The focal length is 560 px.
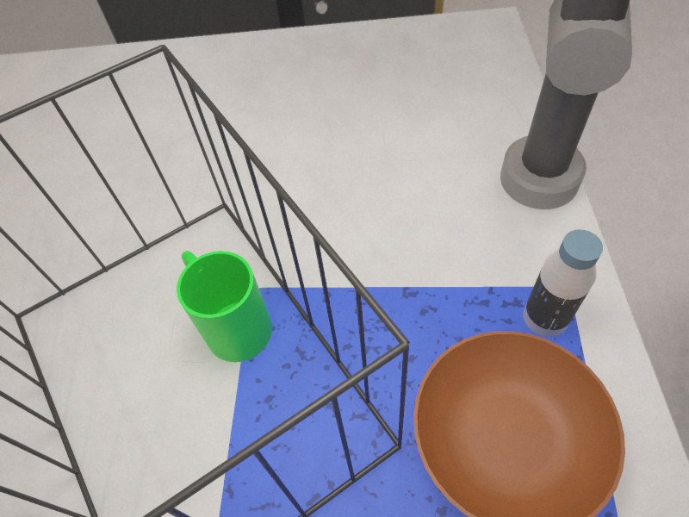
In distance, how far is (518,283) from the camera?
22.38 inches

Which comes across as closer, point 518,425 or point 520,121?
point 518,425

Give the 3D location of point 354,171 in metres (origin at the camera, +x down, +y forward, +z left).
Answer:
(-0.103, 0.665, -0.012)

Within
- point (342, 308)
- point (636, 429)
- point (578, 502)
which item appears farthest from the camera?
point (342, 308)

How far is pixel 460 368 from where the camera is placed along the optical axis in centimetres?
50.3

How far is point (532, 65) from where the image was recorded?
74.5 cm

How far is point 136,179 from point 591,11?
1.685ft

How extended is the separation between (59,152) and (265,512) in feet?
1.69

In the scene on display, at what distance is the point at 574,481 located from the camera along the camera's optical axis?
1.483 feet

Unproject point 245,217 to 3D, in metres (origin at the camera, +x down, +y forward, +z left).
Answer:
(-0.046, 0.637, 0.112)

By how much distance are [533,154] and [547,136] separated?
3.2cm

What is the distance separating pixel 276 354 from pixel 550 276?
260 millimetres

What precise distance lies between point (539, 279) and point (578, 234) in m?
0.06

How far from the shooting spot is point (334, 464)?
0.48 metres

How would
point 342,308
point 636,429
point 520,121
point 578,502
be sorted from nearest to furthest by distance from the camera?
point 578,502, point 636,429, point 342,308, point 520,121

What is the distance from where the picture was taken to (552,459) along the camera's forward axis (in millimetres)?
471

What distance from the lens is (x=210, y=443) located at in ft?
1.64

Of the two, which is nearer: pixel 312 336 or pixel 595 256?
pixel 595 256

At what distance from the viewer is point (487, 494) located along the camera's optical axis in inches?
17.89

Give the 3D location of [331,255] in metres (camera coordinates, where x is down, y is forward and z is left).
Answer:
(-0.002, 0.342, 0.008)

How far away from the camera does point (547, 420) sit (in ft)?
1.60

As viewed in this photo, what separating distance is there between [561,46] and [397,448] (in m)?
0.36

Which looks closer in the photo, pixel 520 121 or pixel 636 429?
pixel 636 429
